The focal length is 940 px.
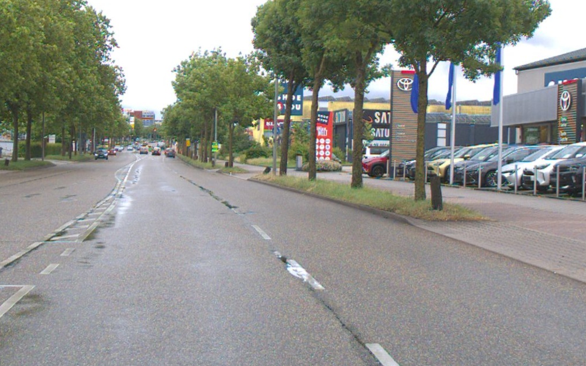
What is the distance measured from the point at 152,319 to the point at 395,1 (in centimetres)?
1240

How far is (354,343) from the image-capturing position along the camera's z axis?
763 centimetres

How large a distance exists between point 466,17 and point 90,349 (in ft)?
45.7

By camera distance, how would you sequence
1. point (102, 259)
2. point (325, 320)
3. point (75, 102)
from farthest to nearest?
point (75, 102) > point (102, 259) > point (325, 320)

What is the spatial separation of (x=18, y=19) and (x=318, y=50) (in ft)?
67.1

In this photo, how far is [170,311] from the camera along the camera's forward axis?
8709mm

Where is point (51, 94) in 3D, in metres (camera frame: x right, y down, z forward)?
(-16.49, -5.74, 63.06)

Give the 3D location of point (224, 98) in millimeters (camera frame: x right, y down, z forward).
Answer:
(-5139, -6075, 70250)

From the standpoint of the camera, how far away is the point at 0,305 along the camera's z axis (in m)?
8.88

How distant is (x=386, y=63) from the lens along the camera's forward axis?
3552 centimetres

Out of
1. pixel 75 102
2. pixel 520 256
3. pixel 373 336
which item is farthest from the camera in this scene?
pixel 75 102

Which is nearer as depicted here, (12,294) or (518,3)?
(12,294)

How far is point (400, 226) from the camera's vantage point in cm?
1910

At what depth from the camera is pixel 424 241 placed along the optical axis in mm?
15897

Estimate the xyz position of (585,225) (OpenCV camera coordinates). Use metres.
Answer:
(5.34, 0.73, 17.74)

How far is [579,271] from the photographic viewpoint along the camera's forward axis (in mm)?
12040

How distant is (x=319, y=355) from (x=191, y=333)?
3.98 feet

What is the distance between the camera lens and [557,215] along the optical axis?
20375 millimetres

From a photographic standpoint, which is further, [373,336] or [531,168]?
[531,168]

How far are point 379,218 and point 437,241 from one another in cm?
478

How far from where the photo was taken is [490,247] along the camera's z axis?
48.7 feet

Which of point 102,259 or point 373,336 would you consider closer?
point 373,336

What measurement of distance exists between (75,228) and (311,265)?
633 centimetres
